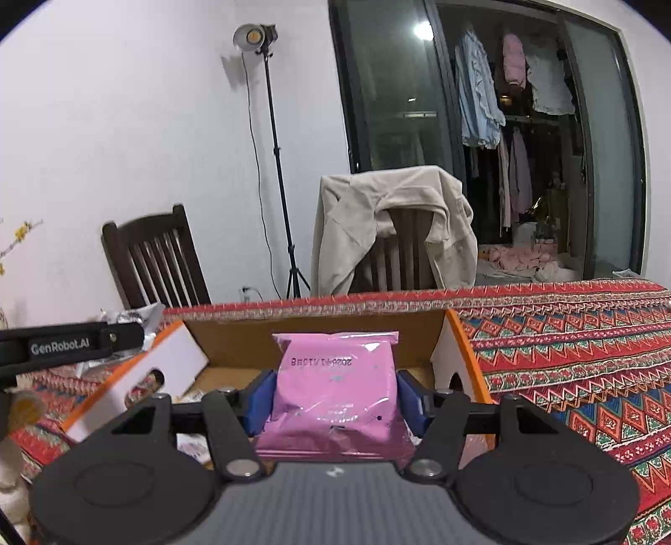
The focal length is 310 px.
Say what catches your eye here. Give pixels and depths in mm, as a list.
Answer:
- pink snack packet (335, 390): 126 mm
- open cardboard box (318, 325): 336 mm

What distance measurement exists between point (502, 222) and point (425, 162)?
4.720ft

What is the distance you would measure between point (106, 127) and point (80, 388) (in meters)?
0.78

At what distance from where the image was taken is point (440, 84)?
146.6 centimetres

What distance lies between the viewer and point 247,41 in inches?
46.39

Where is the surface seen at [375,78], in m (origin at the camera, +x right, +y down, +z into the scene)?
(0.240, -1.371, 1.530)

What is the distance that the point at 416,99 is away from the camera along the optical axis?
5.162 ft

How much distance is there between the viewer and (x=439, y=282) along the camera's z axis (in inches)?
40.85

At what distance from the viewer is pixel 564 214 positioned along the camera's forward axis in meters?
2.83

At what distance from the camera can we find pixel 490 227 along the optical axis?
2.89 m

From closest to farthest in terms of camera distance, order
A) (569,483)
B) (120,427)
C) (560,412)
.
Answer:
(569,483) → (120,427) → (560,412)

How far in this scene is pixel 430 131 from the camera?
1647 mm

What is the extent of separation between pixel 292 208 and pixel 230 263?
0.51m

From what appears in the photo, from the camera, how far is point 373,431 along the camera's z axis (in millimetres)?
113

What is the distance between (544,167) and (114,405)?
3928 millimetres

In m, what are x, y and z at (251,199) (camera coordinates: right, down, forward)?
(-0.463, -0.562, 1.591)

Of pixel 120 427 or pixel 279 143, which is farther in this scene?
pixel 279 143

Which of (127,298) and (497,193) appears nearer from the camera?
(127,298)
